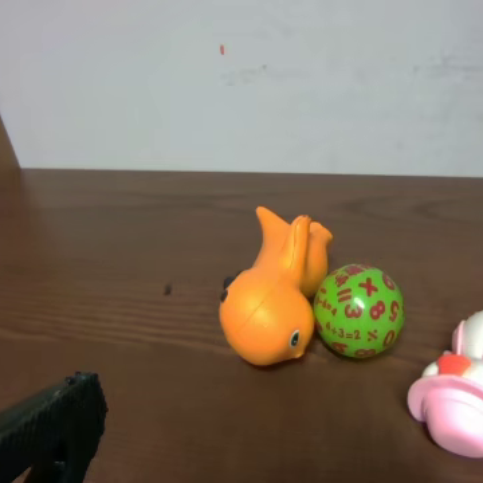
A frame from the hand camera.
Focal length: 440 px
### Viewing this image upside down (turned, not mirrored), which side of the green ball located at <357, 299> is the orange toy located at <264, 310> on, left or right?
right

### If the arm must stay on the far side of the orange toy located at <264, 310> from the green ball located at <357, 299>, which side of the orange toy located at <264, 310> should it be on, right or left?
left

### If this photo were flipped top to bottom, which half would the pink-and-white toy located at <458, 397> appear in, right or left?
right

